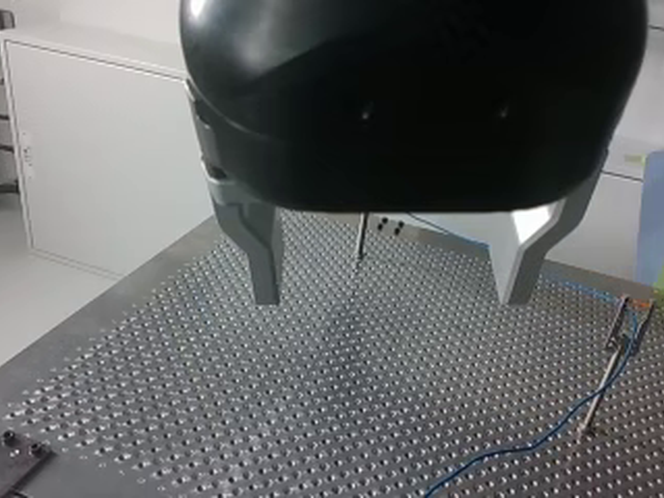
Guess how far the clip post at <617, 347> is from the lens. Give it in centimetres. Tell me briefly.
The z-distance from the camera to the clip post at <617, 347> is 62.9 centimetres.

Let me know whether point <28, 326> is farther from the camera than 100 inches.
nope

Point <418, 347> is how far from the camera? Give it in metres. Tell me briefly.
Looking through the camera, point <418, 347> is about 0.774 metres away.

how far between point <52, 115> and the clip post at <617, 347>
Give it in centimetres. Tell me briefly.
The real-world distance between point <52, 115> and the clip post at <617, 347> is approximately 170.6 centimetres.

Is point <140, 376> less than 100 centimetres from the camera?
yep

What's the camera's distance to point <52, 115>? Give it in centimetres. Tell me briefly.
Looking through the camera, point <52, 115> is about 184.9 centimetres away.

